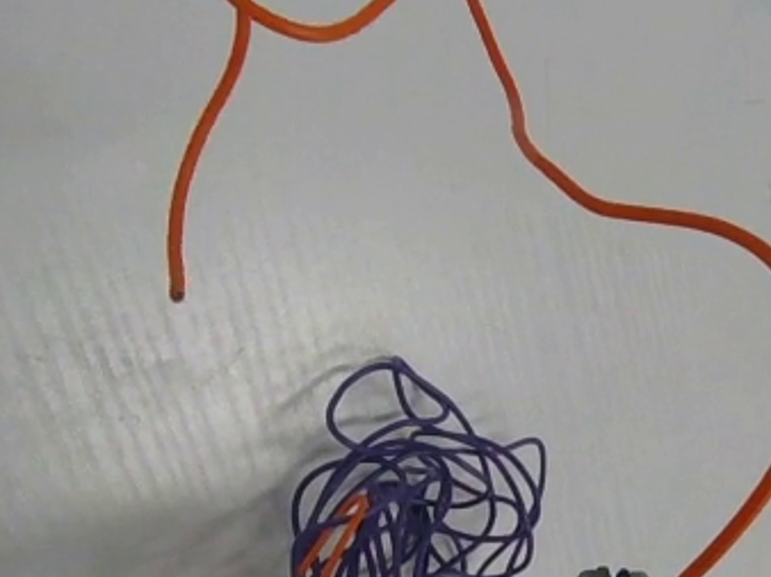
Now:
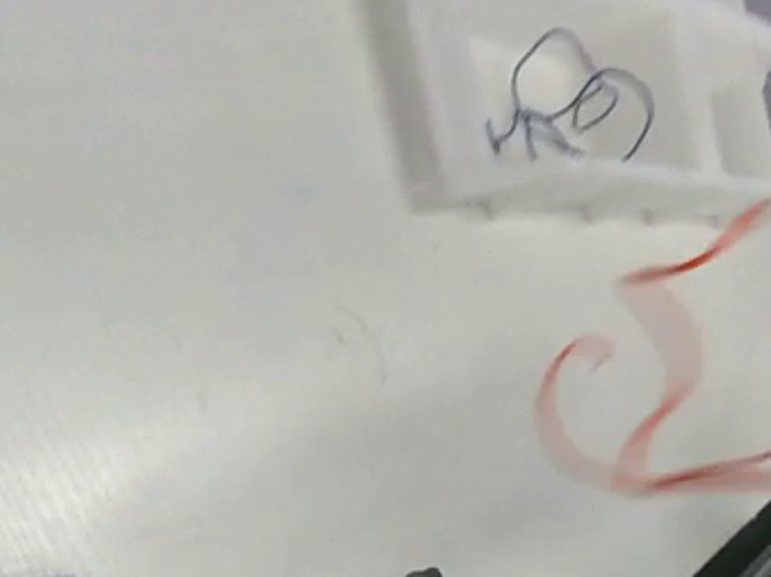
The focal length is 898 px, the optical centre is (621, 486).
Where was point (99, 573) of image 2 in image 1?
[489, 427]
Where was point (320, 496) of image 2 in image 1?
[720, 386]
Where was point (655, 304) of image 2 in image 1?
out of view
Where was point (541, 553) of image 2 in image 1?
out of view
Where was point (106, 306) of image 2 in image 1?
[552, 92]
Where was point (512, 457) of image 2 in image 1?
out of view
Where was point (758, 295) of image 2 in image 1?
out of view
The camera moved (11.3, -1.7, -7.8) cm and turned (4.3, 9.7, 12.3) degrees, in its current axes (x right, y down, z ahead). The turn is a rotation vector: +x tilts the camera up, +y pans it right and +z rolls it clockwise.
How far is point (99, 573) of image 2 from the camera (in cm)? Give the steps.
In image 1: (489, 427)
Lens distortion: small
Without the rotation = (489, 427) rotated by (-4.3, -9.7, -12.3) degrees = (327, 540)
Shift in x = 327 - 99 = 228 px
Pixels from centre = 327 - 621 = -294 px
Depth = (focal length * move right - pixels from centre * move ahead) / shift = (898 * 11.3 - (-294) * (-7.8)) / 228 = (10147.4 - 2293.2) / 228 = 7854.2 / 228 = 34.4 cm
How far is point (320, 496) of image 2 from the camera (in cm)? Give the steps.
In image 1: (720, 386)
Lens distortion: small
Without the rotation = (720, 386) rotated by (-4.3, -9.7, -12.3) degrees = (552, 451)
Shift in x = 552 - 320 = 232 px
Pixels from centre = 552 - 621 = -69 px
Depth = (focal length * move right - pixels from centre * move ahead) / shift = (898 * 11.3 - (-69) * (-7.8)) / 232 = (10147.4 - 538.2) / 232 = 9609.2 / 232 = 41.4 cm
